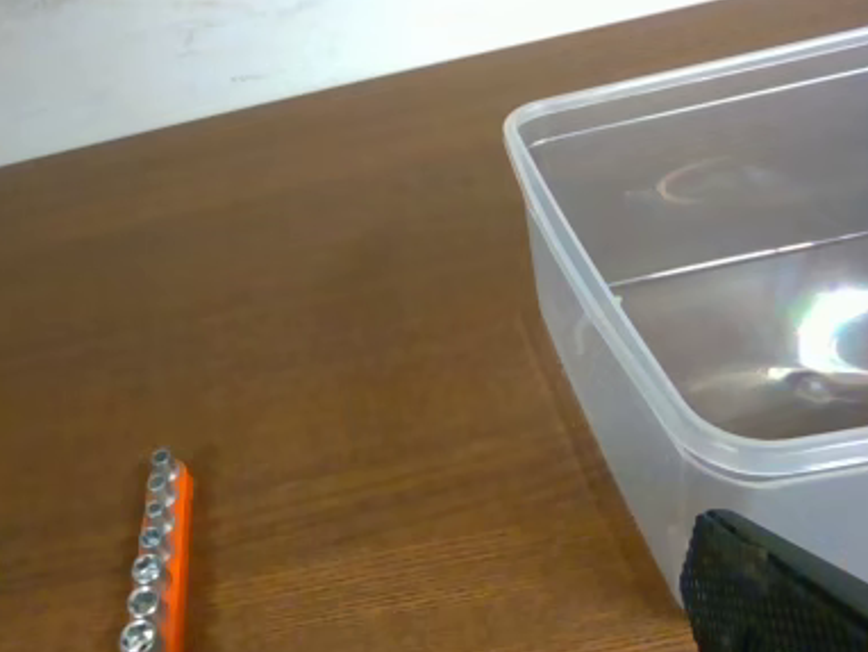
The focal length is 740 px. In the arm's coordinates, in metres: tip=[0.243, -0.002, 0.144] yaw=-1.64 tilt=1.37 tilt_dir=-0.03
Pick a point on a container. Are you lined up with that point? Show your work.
Container: at (796, 198)
Where the gripper would land if it went straight down: below the image
Gap right in the image ~ 0.182 m
Gap up in the image ~ 0.228 m
Image right, in the arm's axes = (cos(yaw), sin(yaw)) = (cos(-1.64), sin(-1.64)) = (-0.069, -0.998)
Image up, in the arm's axes = (-sin(yaw), cos(yaw)) = (0.998, -0.069)
Move = gap right * image right + gap up * image up = 0.182 * (-0.069, -0.998) + 0.228 * (0.998, -0.069) = (0.215, -0.197) m
New position = tip + move = (0.243, -0.002) + (0.215, -0.197) = (0.458, -0.199) m
Distance to move = sqrt(0.215**2 + (-0.197)**2) = 0.292 m
Lined up (within 0.02 m)? 0.292 >= 0.02, so no
